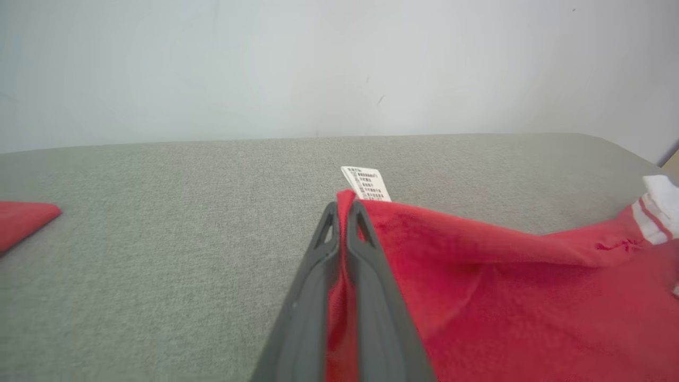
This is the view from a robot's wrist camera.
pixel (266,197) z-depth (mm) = 219
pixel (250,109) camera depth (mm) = 435
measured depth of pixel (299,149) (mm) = 304
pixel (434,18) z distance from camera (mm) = 420
